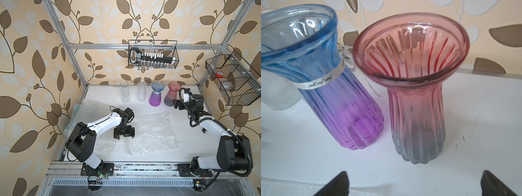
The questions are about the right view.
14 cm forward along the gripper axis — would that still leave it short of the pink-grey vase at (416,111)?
No.
